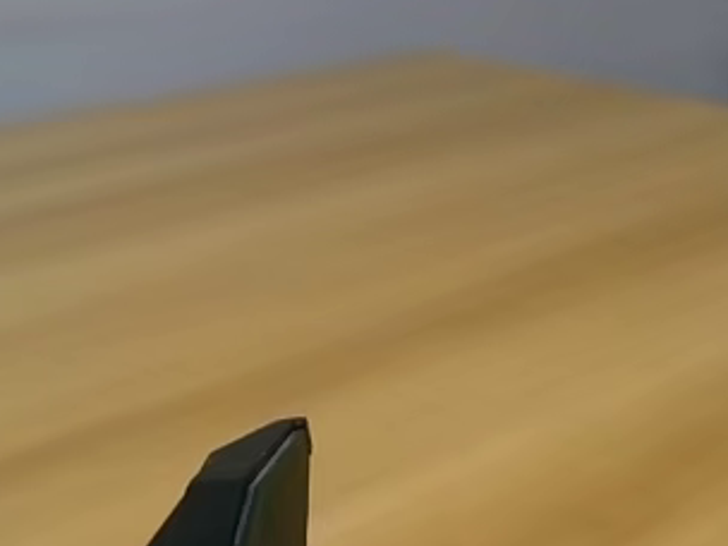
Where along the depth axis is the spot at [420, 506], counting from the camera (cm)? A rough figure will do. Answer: 37 cm.
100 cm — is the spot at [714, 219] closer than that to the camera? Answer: Yes.
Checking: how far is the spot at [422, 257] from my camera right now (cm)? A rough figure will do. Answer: 63 cm.
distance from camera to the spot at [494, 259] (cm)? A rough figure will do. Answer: 62 cm.
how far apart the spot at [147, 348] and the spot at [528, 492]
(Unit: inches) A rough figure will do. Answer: 9 in.
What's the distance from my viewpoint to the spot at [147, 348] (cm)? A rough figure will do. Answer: 52 cm.
